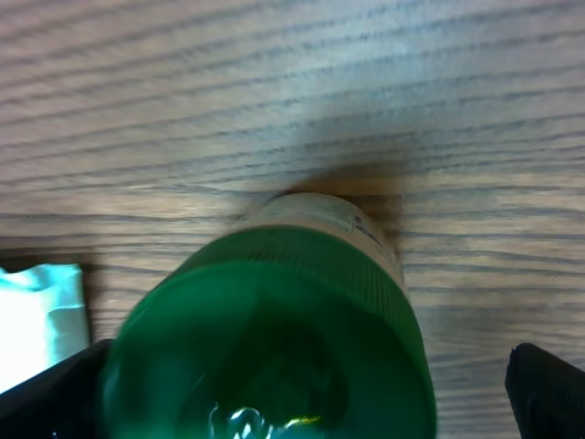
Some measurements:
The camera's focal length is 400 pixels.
distance from the point at (384, 104) to the point at (201, 305)? (in mm) Roughly is fine.
99 mm
Say the depth of the point at (89, 99). (in mm) Roughly is fine.
156 mm
Which is closer: the point at (198, 105), the point at (201, 305)?
The point at (201, 305)
Out of the point at (336, 362) and the point at (503, 48), which is closer in?
The point at (336, 362)
How far is the point at (447, 120) from me, looking through this camera? (in mm) Roughly is fine.
136 mm
depth from camera for the point at (384, 104)
(in mm) Roughly is fine.
138 mm
